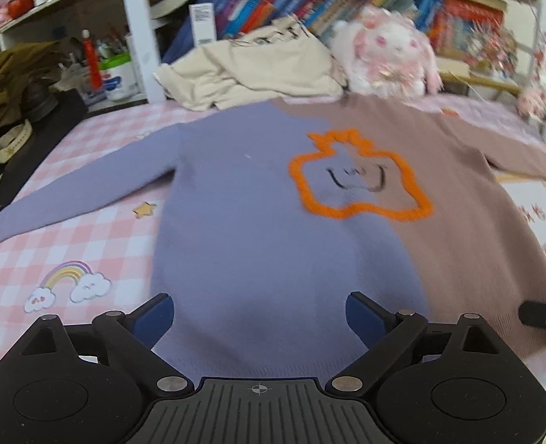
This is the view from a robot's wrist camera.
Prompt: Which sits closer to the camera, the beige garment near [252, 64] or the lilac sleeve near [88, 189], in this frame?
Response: The lilac sleeve is in front.

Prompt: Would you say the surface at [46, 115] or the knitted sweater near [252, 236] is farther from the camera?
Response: The surface at [46, 115] lies farther out.

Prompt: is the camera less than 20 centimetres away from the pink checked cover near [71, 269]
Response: no

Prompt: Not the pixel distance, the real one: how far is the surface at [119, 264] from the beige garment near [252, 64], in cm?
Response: Around 41.8 centimetres.

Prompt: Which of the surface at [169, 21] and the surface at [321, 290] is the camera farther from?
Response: The surface at [169, 21] is the more distant one.

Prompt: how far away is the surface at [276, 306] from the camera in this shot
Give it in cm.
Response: The surface at [276, 306] sits about 20.4 centimetres away.

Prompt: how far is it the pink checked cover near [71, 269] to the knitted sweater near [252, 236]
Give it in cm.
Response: approx 18.0 centimetres

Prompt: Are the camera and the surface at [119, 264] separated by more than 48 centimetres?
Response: no

